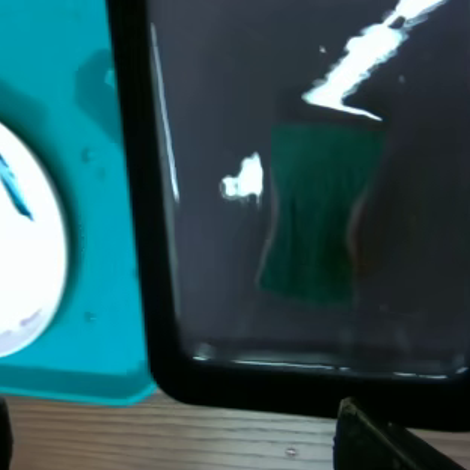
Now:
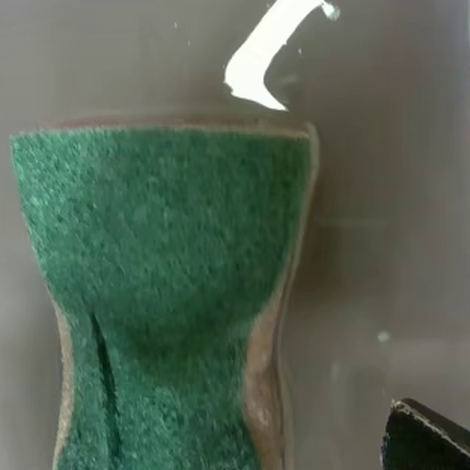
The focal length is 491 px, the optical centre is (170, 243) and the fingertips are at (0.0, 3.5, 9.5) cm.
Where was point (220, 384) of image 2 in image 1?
[338, 228]
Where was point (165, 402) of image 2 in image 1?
[316, 232]
